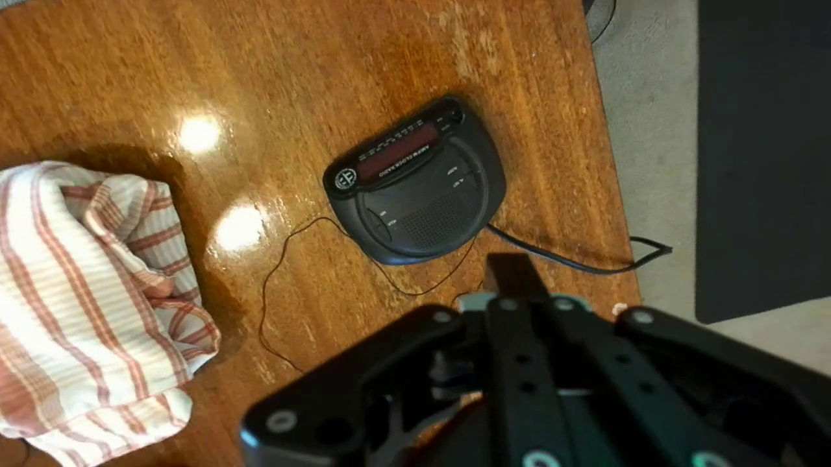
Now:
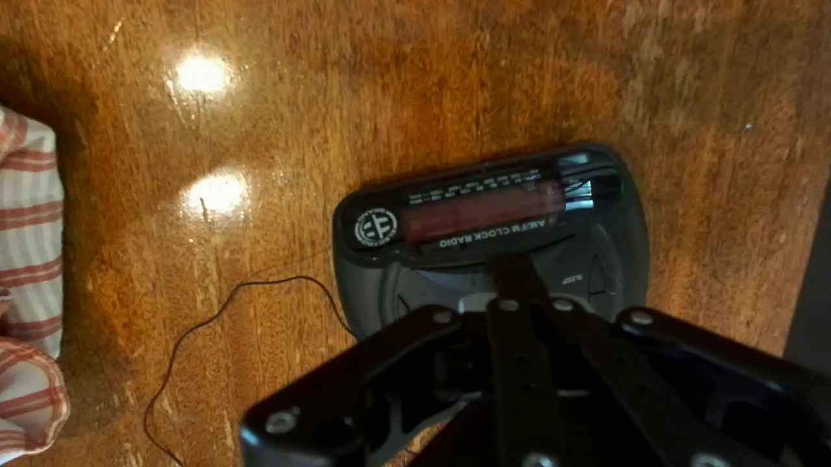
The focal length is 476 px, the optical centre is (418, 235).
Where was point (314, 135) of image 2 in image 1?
[298, 142]
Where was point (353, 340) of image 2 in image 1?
[361, 252]
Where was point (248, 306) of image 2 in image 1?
[295, 250]
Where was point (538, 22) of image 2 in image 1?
[394, 40]
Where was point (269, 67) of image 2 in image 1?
[263, 114]
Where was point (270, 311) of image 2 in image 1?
[308, 250]
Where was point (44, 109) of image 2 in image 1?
[156, 176]
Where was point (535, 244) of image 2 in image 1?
[426, 158]
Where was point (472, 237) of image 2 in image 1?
[394, 166]
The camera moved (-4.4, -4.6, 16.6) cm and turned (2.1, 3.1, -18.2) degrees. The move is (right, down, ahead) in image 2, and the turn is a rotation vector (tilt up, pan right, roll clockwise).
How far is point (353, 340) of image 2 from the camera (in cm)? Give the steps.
In image 1: (361, 252)
Lens distortion: small
Corrected for the turn = (361, 252) rotated by (-2.1, -3.1, 18.2) degrees = (330, 246)
Disparity in y = 246 - 340 = -94 px
Pixels from centre = 246 - 235 = 11 px
Depth = (focal length · move down - pixels from centre · move ahead) / disparity = (476 · (-4.6) - 11 · 16.6) / (-94) = (-2189.6 - 182.6) / (-94) = -2372.2 / (-94) = 25.2 cm
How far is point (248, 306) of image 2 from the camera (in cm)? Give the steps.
In image 1: (295, 250)
Lens distortion: small
Corrected for the turn = (295, 250) rotated by (-2.1, -3.1, 18.2) degrees = (266, 224)
Disparity in y = 224 - 306 = -82 px
Pixels from centre = 224 - 235 = -11 px
Depth = (focal length · move down - pixels from centre · move ahead) / disparity = (476 · (-4.6) - (-11) · 16.6) / (-82) = (-2189.6 - (-182.6)) / (-82) = -2007 / (-82) = 24.5 cm
